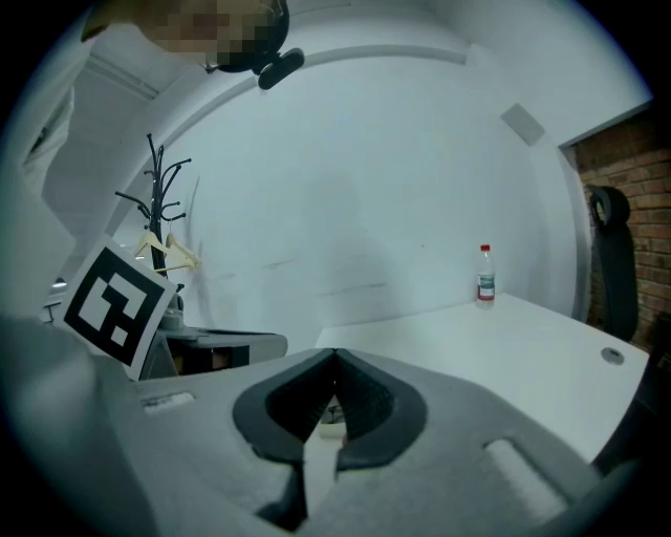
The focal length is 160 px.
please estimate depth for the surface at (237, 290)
678 millimetres

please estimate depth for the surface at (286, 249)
628 millimetres

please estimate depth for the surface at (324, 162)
581 millimetres

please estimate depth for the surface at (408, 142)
526 millimetres

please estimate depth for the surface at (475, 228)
514 millimetres

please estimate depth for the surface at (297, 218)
613 millimetres

